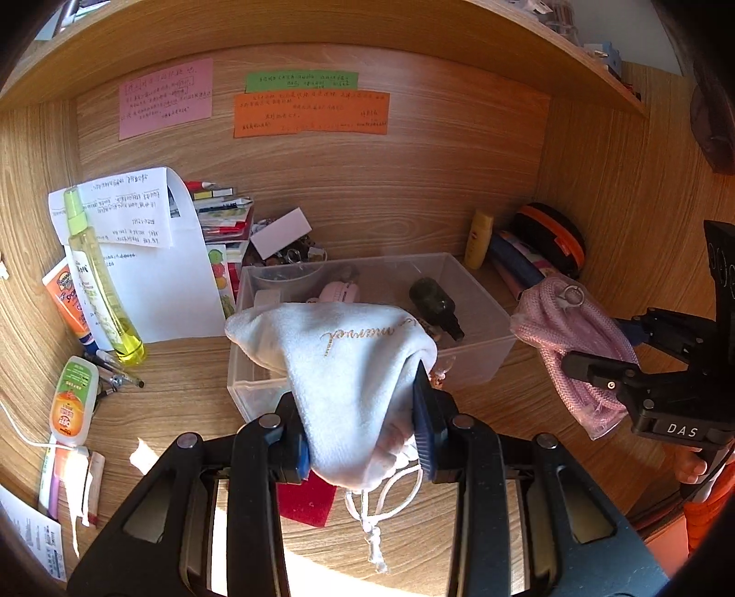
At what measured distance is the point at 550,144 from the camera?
1.270ft

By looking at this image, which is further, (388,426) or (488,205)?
(488,205)

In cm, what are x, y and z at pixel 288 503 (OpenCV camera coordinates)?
(-6.0, 15.6, 16.6)

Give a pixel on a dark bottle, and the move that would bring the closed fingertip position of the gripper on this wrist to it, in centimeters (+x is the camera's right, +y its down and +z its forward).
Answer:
[434,306], offset (7.9, -2.4, 19.6)

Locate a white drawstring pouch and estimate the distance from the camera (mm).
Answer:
[354, 363], 101 mm

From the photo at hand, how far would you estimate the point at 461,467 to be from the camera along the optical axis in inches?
2.49

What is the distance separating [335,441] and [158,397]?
26.1 cm

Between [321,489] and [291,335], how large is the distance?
5.93 inches

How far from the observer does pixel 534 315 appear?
16.3cm

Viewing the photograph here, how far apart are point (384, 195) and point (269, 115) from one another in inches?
8.08

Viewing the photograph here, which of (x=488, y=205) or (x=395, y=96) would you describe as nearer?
(x=395, y=96)

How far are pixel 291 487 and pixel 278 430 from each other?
0.504ft

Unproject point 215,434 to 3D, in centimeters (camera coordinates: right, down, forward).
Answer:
(-13.9, 12.5, 20.7)

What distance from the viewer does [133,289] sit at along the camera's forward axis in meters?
0.24

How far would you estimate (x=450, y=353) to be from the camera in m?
0.21

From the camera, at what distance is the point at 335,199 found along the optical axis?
0.39m

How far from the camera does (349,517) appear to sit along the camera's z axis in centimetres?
16.5

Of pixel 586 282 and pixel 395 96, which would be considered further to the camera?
pixel 586 282

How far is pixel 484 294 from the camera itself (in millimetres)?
287

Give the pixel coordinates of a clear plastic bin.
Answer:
[478, 354]
